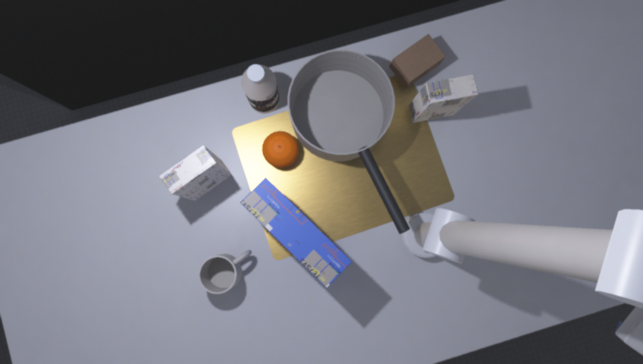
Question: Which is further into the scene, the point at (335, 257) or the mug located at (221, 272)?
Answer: mug located at (221, 272)

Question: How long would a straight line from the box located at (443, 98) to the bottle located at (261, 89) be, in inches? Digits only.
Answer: 12.8

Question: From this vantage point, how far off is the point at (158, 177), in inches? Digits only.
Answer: 42.4

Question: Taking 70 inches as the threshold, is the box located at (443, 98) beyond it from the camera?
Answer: no

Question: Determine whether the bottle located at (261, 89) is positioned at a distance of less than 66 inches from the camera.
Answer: yes

